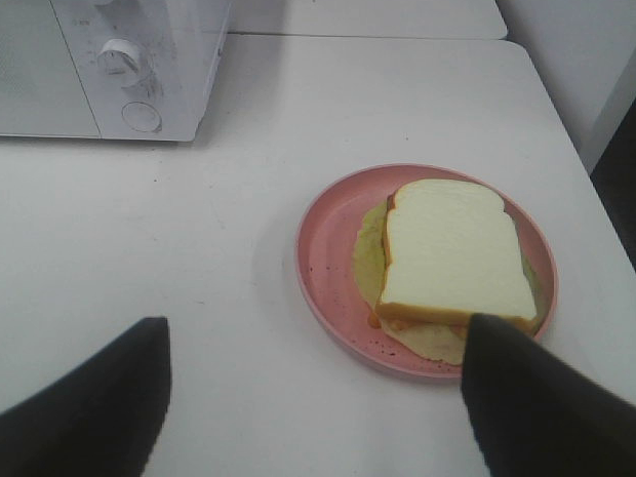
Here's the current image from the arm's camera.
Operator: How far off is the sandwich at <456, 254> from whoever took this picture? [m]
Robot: 0.384 m.
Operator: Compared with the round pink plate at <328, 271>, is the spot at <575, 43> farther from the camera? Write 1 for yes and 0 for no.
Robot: 1
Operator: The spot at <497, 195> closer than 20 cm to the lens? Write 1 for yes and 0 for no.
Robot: 0
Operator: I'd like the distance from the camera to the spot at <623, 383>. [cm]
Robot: 37.6 cm.
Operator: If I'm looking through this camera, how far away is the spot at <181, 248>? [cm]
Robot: 44.9 cm.
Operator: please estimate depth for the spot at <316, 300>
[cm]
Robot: 40.7 cm.
